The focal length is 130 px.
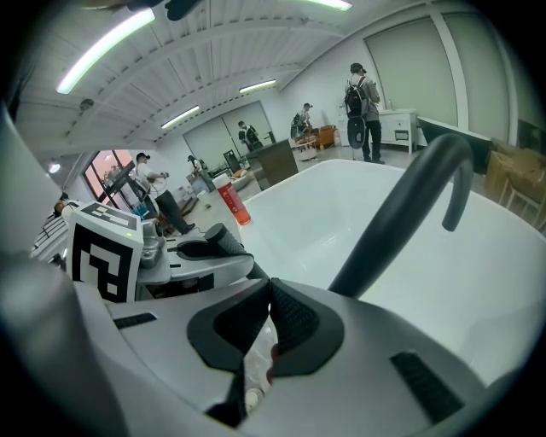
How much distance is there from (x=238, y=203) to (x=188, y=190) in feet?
18.048

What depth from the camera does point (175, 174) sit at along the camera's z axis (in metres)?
4.329

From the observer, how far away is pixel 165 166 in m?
4.061

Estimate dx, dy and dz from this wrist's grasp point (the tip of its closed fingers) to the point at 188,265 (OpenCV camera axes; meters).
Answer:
(-0.082, -0.002, 0.011)

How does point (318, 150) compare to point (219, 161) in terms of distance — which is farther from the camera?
point (219, 161)

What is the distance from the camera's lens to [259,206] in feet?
2.463

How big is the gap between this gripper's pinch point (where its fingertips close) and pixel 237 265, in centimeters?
5.5

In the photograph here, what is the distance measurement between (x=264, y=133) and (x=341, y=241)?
17.584ft

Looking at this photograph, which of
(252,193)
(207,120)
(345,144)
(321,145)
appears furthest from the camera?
(207,120)

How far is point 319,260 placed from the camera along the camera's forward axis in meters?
0.744

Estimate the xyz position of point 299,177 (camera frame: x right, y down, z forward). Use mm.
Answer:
(160, -242, 775)

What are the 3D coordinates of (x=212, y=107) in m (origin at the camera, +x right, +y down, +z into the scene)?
(-2.269, -4.086, 3.718)

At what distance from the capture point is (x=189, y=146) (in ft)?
13.568

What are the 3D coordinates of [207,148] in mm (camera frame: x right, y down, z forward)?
(-2570, -2693, 4388)

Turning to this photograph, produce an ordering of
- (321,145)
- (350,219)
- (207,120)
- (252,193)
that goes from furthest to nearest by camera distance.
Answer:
(207,120) → (321,145) → (252,193) → (350,219)

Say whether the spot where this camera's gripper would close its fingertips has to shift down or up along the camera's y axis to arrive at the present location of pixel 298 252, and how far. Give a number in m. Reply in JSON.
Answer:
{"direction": "down", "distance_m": 0.182}

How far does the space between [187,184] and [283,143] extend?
4.852 metres

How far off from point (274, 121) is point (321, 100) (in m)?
2.145

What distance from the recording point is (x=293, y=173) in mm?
1696

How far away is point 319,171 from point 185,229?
2.710 m

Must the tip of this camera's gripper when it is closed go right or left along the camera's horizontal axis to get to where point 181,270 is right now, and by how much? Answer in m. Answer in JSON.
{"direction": "left", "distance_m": 0.085}

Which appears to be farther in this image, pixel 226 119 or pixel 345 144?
pixel 226 119

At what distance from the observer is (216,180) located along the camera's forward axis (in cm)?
42.8

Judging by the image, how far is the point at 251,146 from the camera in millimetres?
3186

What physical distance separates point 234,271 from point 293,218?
2.232 ft

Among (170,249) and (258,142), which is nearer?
(170,249)

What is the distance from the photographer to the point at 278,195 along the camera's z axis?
0.763 metres
